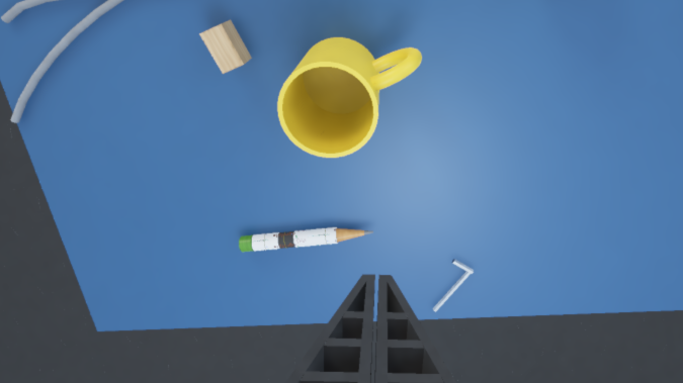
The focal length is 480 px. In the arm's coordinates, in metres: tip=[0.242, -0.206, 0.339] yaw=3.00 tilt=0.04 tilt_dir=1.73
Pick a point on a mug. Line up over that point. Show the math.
Mug: pixel (337, 97)
Where the gripper would land: (382, 39)
Offset right in the image ≈ -0.036 m
Offset up in the image ≈ -0.048 m
Image right, in the arm's axes = (cos(yaw), sin(yaw)) = (cos(3.00), sin(3.00)) = (-0.990, 0.141)
Image up, in the arm's axes = (-sin(yaw), cos(yaw)) = (-0.141, -0.990)
Move = offset right · image right + offset up · image up = -0.036 · (-0.990, 0.141) + (-0.048) · (-0.141, -0.990) = (0.042, 0.042) m
New position = tip + move = (0.242, -0.206) + (0.042, 0.042) = (0.284, -0.164) m
Distance to move = √(0.042² + 0.042²) = 0.059 m
Lined up before the move (within 0.02 m)? 0.059 ≥ 0.02, so no
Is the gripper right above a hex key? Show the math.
Hex key: pixel (456, 284)
Where the gripper would land: (382, 39)
Offset right in the image ≈ 0.085 m
Offset up in the image ≈ -0.237 m
Image right, in the arm's axes = (cos(yaw), sin(yaw)) = (cos(3.00), sin(3.00)) = (-0.990, 0.141)
Image up, in the arm's axes = (-sin(yaw), cos(yaw)) = (-0.141, -0.990)
Move = offset right · image right + offset up · image up = 0.085 · (-0.990, 0.141) + (-0.237) · (-0.141, -0.990) = (-0.051, 0.247) m
New position = tip + move = (0.242, -0.206) + (-0.051, 0.247) = (0.191, 0.041) m
Distance to move = √((-0.051)² + 0.247²) = 0.252 m
Lined up (within 0.02 m)? 0.252 ≥ 0.02, so no
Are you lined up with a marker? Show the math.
Marker: pixel (297, 238)
Where the gripper would land: (382, 39)
Offset right in the image ≈ -0.071 m
Offset up in the image ≈ -0.182 m
Image right, in the arm's axes = (cos(yaw), sin(yaw)) = (cos(3.00), sin(3.00)) = (-0.990, 0.141)
Image up, in the arm's axes = (-sin(yaw), cos(yaw)) = (-0.141, -0.990)
Move = offset right · image right + offset up · image up = -0.071 · (-0.990, 0.141) + (-0.182) · (-0.141, -0.990) = (0.096, 0.170) m
New position = tip + move = (0.242, -0.206) + (0.096, 0.170) = (0.338, -0.036) m
Distance to move = √(0.096² + 0.170²) = 0.195 m
Lined up (within 0.02 m)? 0.195 ≥ 0.02, so no
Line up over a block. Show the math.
Block: pixel (226, 46)
Where the gripper would land: (382, 39)
Offset right in the image ≈ -0.116 m
Offset up in the image ≈ -0.007 m
Image right, in the arm's axes = (cos(yaw), sin(yaw)) = (cos(3.00), sin(3.00)) = (-0.990, 0.141)
Image up, in the arm's axes = (-sin(yaw), cos(yaw)) = (-0.141, -0.990)
Move = offset right · image right + offset up · image up = -0.116 · (-0.990, 0.141) + (-0.007) · (-0.141, -0.990) = (0.116, -0.009) m
New position = tip + move = (0.242, -0.206) + (0.116, -0.009) = (0.358, -0.215) m
Distance to move = √(0.116² + (-0.009)²) = 0.116 m
Lined up before the move (within 0.02 m)? 0.116 ≥ 0.02, so no
